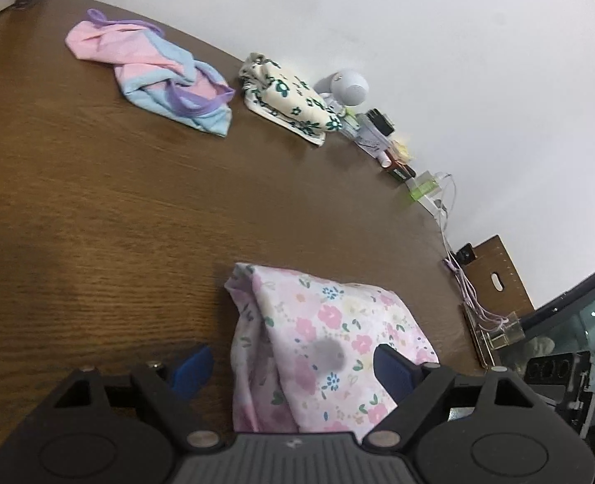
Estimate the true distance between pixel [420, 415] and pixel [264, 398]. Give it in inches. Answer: Around 4.0 in.
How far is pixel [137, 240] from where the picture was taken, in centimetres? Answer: Around 16.7 cm.
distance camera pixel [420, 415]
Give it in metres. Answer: Around 0.064 m.
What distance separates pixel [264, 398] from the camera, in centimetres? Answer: Around 14.3 cm.
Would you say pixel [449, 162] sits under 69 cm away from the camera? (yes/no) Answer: No.
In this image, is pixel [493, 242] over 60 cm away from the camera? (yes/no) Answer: Yes.
